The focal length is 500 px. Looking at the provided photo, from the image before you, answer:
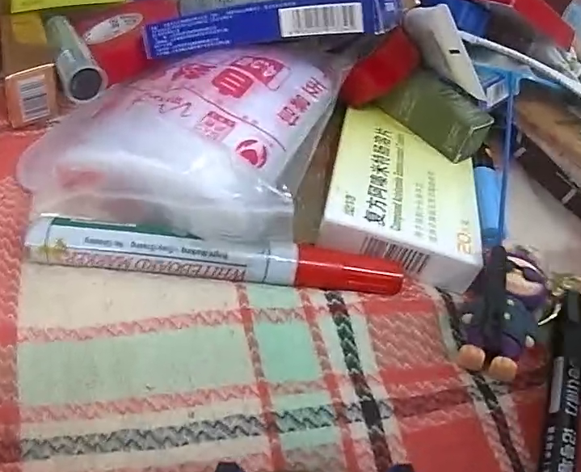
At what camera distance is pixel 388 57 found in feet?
0.73

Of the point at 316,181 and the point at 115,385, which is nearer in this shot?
the point at 115,385

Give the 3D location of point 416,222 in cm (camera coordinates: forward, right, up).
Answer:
(19.2, 4.9, 0.6)

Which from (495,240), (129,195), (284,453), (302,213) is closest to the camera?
(284,453)

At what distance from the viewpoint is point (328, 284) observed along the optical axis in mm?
179

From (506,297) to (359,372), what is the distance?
0.216ft

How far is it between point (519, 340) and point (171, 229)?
133 mm

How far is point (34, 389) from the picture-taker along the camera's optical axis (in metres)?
0.13

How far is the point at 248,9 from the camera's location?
198mm

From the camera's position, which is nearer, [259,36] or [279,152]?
[279,152]

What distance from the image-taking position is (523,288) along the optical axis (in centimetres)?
18.2

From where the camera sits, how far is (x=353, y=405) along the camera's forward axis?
0.15m

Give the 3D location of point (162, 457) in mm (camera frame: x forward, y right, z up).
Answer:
(128, -38, -62)

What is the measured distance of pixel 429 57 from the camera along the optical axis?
0.23 m

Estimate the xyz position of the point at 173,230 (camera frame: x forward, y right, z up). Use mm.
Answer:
(165, -40, 3)

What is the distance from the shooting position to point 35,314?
150mm

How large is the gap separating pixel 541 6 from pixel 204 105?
0.750ft

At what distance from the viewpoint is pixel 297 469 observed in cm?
13.2

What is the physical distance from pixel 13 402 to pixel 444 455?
0.461 ft

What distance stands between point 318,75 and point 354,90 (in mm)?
35

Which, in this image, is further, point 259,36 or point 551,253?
point 551,253

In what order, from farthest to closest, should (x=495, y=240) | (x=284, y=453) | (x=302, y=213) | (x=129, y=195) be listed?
(x=495, y=240)
(x=302, y=213)
(x=129, y=195)
(x=284, y=453)

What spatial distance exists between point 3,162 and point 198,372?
0.14 metres
